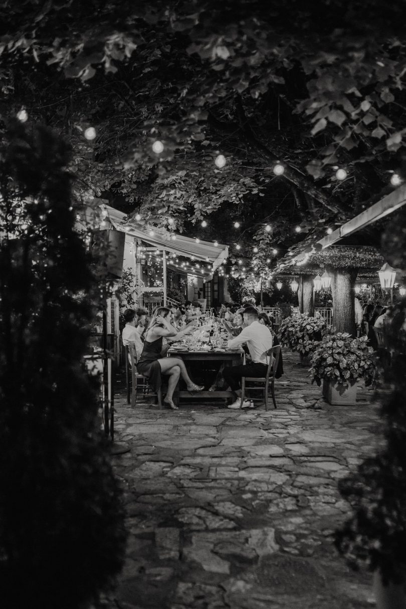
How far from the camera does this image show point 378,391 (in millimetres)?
2783

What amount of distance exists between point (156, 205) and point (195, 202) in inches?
75.4

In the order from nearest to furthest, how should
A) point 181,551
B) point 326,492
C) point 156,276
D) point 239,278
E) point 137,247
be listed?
point 181,551
point 326,492
point 137,247
point 156,276
point 239,278

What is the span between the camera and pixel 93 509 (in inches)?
104

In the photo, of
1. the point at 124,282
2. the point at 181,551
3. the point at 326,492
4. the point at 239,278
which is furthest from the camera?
the point at 239,278

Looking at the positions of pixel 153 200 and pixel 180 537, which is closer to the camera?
pixel 180 537

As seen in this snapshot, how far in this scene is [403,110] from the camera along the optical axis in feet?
27.0

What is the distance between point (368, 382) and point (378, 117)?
16.3 feet

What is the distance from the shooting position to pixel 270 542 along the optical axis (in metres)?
3.79

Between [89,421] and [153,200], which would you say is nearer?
[89,421]

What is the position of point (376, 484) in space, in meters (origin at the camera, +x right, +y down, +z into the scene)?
(0.93, 0.97, 2.62)

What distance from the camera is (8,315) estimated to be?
2.81m

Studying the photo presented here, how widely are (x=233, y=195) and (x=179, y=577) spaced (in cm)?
952

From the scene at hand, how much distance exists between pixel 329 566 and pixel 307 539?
0.42 meters

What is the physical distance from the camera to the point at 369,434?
6875mm

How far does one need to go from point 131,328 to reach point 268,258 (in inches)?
562

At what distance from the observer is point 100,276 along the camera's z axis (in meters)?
3.23

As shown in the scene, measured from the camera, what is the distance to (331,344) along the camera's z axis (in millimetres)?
8781

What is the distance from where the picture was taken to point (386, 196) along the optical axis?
15.6ft

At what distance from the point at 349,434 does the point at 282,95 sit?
5.75m

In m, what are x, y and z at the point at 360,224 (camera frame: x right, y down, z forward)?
(1.97, -1.00, 6.08)

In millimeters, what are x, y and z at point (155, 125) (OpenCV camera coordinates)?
(-585, -2192, 5949)

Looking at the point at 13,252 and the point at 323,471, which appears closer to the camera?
the point at 13,252
